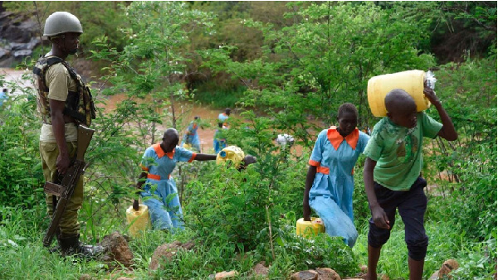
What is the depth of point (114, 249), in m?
4.930
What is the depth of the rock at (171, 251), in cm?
422.7
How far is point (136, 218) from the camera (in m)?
6.637
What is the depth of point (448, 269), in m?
3.908
